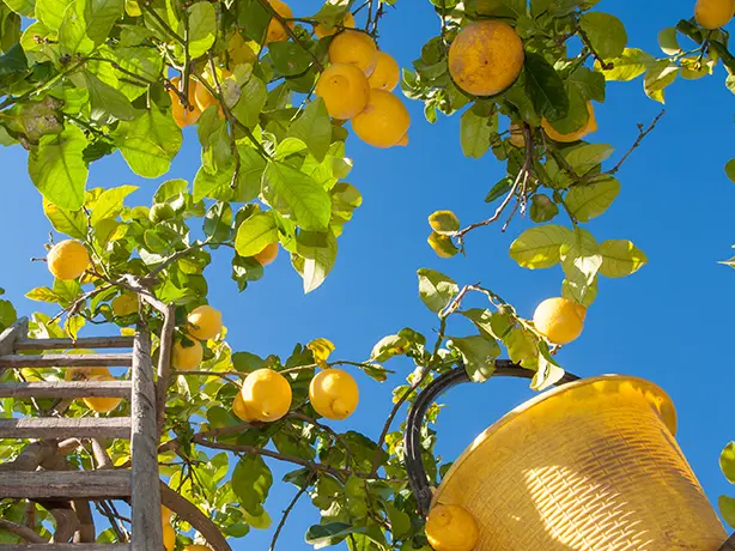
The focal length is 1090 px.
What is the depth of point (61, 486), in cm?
100.5
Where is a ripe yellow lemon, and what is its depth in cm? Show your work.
Position in the image: (486, 58)
Edge pixels: (459, 85), (514, 30)
Apparent size = sqrt((514 - 459)^2 + (85 - 30)^2) = 78 px
Actual size ≈ 7.4 cm
Depth = focal length * actual size / apparent size = 1090 * 7.4 / 78 = 103.4 cm
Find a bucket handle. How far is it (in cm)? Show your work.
Position in the image: (424, 407)
Edge pixels: (405, 470), (499, 361)
Apparent size = sqrt((499 - 405)^2 + (470 - 361)^2) = 144 px
Actual size ≈ 16.4 cm
Depth = focal length * actual size / apparent size = 1090 * 16.4 / 144 = 124.1 cm
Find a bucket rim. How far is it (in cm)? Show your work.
Position in the image: (552, 393)
Edge pixels: (439, 482), (657, 386)
Apparent size = sqrt((657 - 439)^2 + (482 - 386)^2) = 238 px
Actual size ≈ 25.3 cm
Depth = focal length * actual size / apparent size = 1090 * 25.3 / 238 = 115.9 cm
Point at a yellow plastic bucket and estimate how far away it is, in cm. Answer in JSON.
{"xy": [589, 519], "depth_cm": 106.6}
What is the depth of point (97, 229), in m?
1.566
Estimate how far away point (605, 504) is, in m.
1.067
